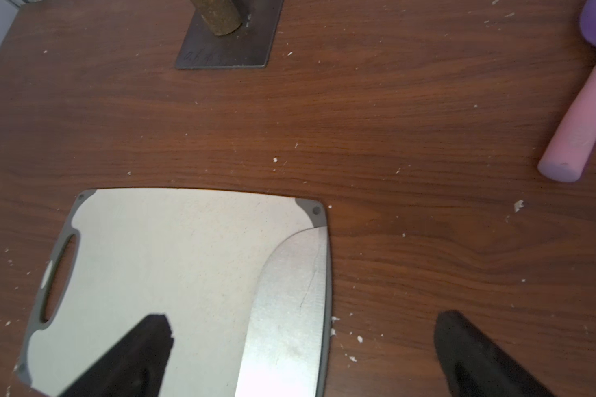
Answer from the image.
Relative to the end effector, the cutting board near 175,250 falls on the left.
Looking down the gripper's axis, the fingertips are behind the cutting board near 175,250 by 166 mm.
